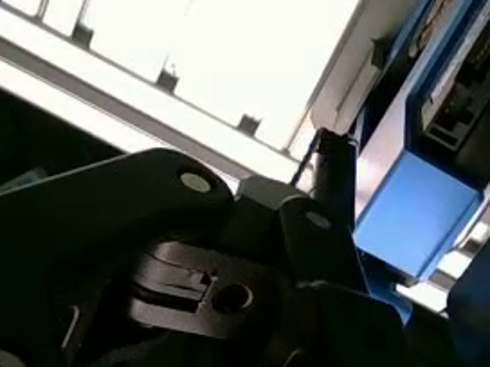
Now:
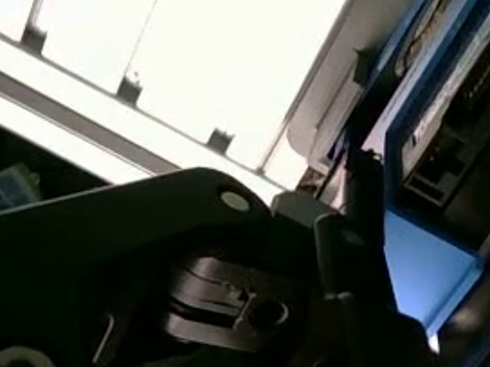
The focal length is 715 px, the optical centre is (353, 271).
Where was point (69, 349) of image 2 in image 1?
on the gripper
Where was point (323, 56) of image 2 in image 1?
[342, 46]
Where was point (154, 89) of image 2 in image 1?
[188, 79]
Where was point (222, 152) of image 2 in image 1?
[251, 134]
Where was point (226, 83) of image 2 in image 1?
[254, 71]
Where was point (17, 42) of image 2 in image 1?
[67, 37]
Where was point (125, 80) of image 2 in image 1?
[163, 70]
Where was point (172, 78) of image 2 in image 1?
[206, 67]
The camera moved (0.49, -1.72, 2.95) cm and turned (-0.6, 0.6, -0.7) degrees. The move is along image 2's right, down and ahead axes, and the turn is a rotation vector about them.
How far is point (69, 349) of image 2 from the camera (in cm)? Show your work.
Same point in image 1: it moves with the camera, so can't triangulate
Estimated depth ≈ 7.2 cm
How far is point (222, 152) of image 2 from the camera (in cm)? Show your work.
Same point in image 1: (251, 134)
Lens distortion: small
Without the rotation = (251, 134) rotated by (0.6, -0.6, 0.7) degrees = (245, 125)
Shift in y = 125 − 152 = -27 px
Pixels from centre = 125 − 271 = -146 px
Depth = (focal length × move down − pixels from centre × move ahead) / shift = (715 × (-1.72) − (-146) × 2.95) / (-27) = (-1229.8 − (-430.7)) / (-27) = -799.1 / (-27) = 29.6 cm
